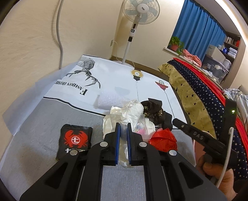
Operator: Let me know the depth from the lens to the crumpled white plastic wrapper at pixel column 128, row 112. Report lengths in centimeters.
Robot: 13.6 centimeters
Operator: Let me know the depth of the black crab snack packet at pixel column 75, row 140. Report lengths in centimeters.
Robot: 15.6 centimeters
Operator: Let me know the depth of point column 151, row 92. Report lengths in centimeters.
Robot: 36.9 centimeters
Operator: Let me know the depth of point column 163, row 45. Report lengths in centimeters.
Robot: 122.7 centimeters
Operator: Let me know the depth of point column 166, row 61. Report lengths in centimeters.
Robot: 139.9 centimeters
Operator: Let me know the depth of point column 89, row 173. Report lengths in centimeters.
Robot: 4.4 centimeters
